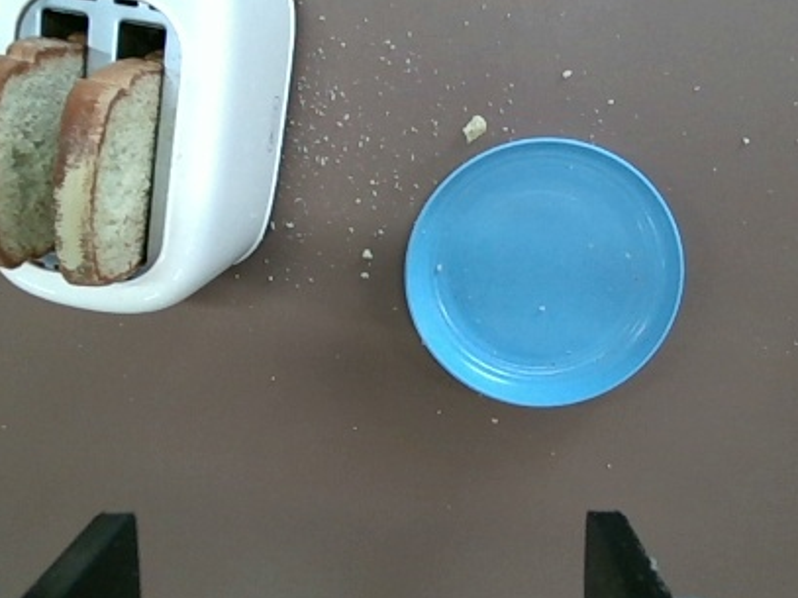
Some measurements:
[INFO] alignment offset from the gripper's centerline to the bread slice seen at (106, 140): 0.126 metres to the left, 0.092 metres up.
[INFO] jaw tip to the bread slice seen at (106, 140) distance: 0.239 metres.
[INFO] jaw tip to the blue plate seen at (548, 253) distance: 0.412 metres.
